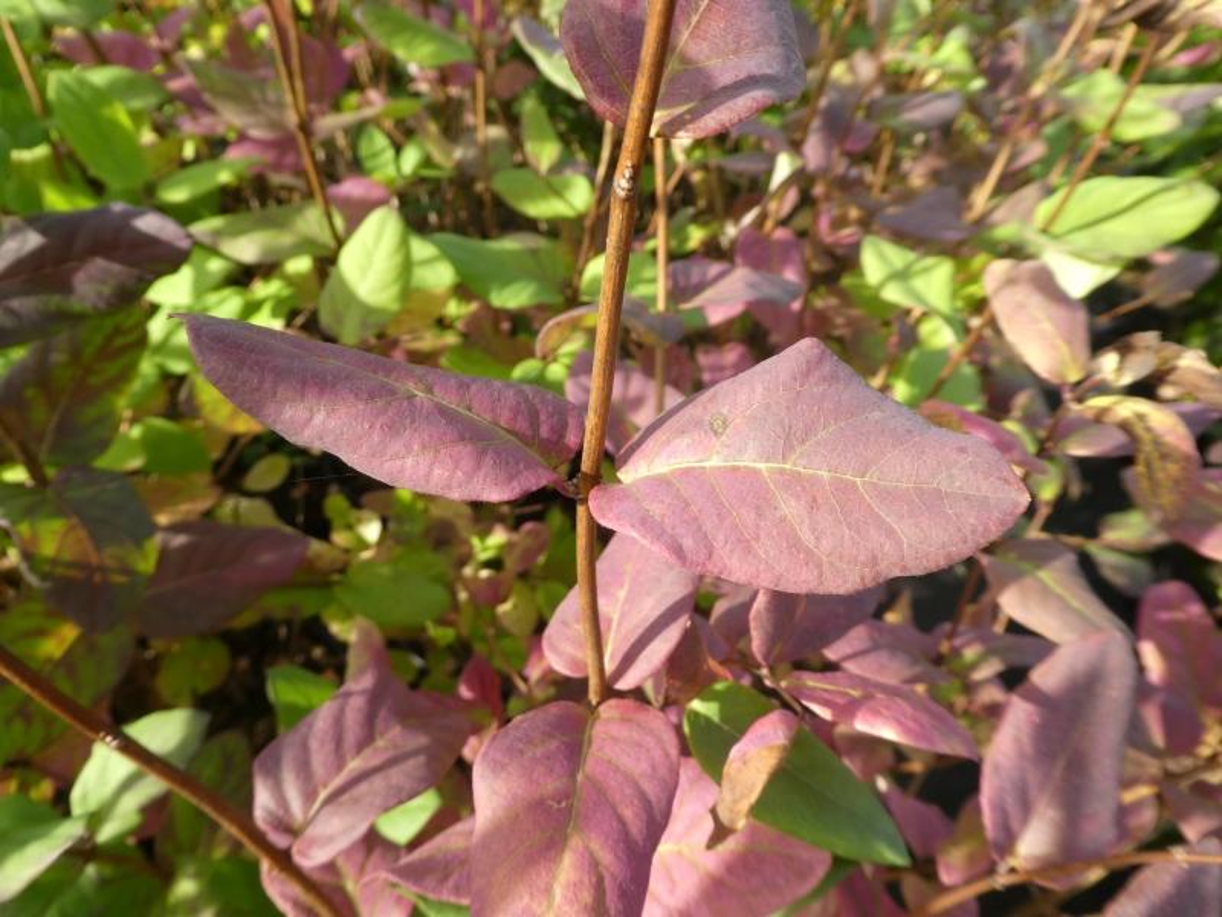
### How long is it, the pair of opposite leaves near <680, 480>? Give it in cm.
9.3 centimetres

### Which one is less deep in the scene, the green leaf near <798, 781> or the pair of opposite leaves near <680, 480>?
The pair of opposite leaves

